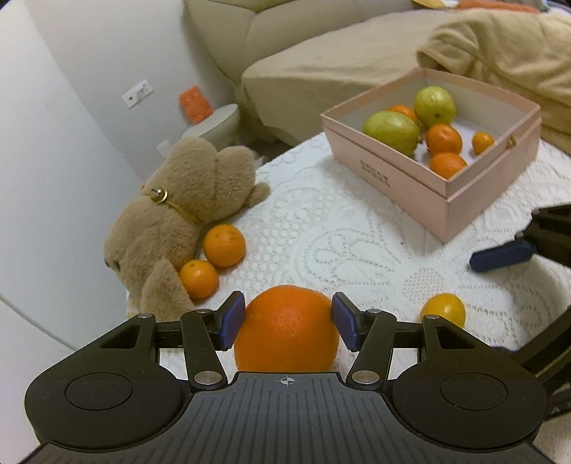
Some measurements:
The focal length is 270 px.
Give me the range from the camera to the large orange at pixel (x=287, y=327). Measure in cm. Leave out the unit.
12.4
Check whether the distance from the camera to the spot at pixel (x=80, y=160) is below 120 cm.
yes
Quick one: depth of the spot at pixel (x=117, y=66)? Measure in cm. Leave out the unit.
100.5
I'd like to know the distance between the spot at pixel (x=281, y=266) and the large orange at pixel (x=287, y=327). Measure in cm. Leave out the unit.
13.8
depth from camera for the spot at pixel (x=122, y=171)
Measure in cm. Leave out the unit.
120.7
